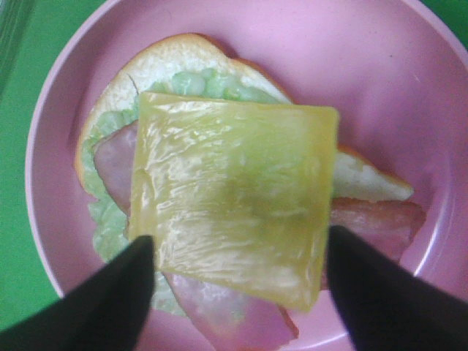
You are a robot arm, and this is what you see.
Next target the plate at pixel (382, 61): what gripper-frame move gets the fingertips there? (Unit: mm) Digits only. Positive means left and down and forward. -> -66, -56, 63
